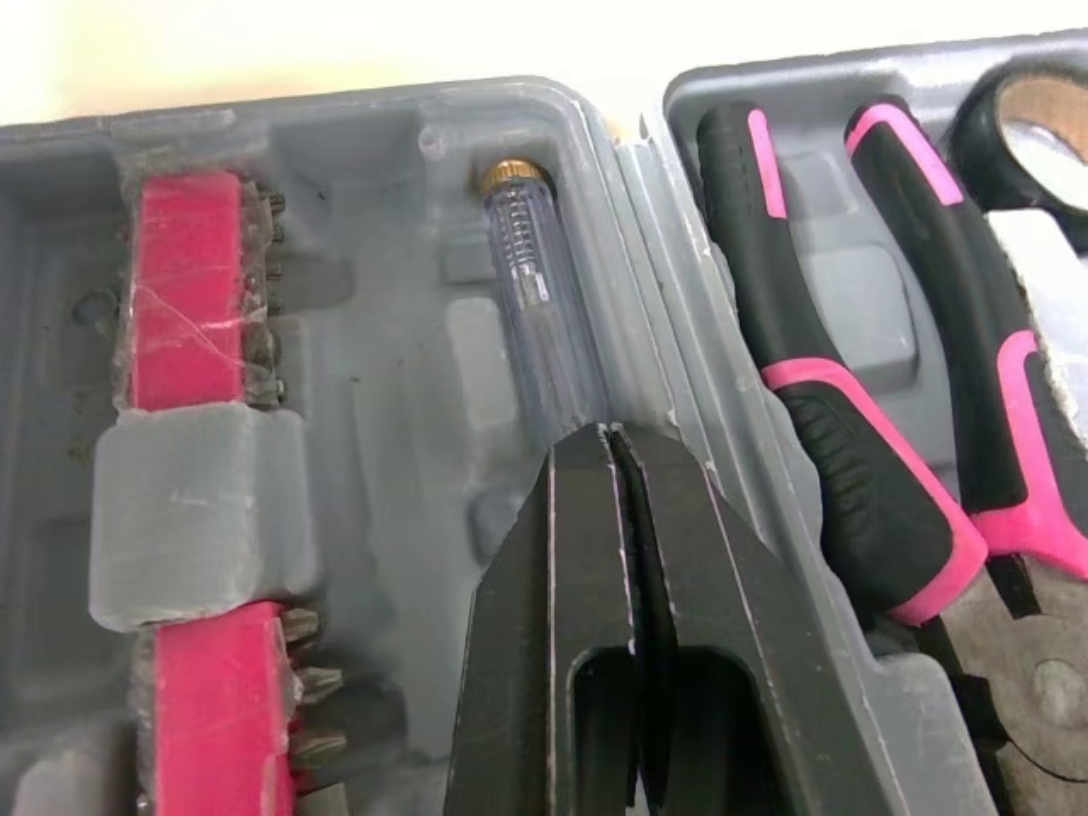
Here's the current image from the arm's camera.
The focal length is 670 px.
Query: What's the camera's distance to the pink bit holder, in inches? Reply in plain English.
Result: Looking through the camera, the pink bit holder is about 4.2 inches away.
Query: To grasp the pink bit holder, what opening width is needed, in inches? Reply in plain English.
Result: To fit around the pink bit holder, the fingers should spread 0.7 inches.
